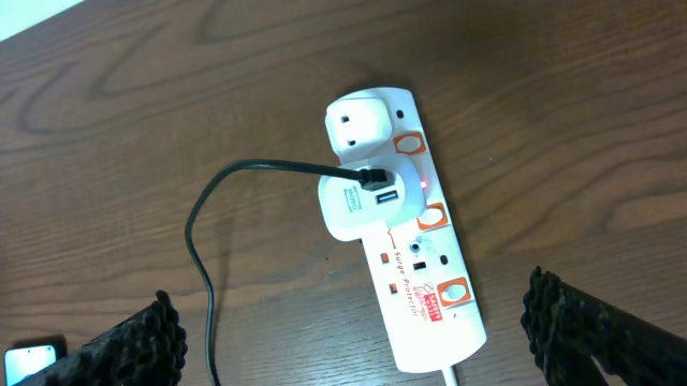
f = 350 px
> How much do the fingers need to go left or right to get in line with the phone at [27, 359]?
A. left 32 cm
B. right 32 cm
A
> Quick one: lateral offset from the jaws to the plug at [359, 208]? Round it.
right 1 cm
> After going 20 cm forward, am I still short of the plug at [359, 208]?
A. No
B. Yes
A
> What advance is still needed to bring the fingertips level with the phone at [27, 359]?
A. 36 cm
B. 8 cm
C. 18 cm
C
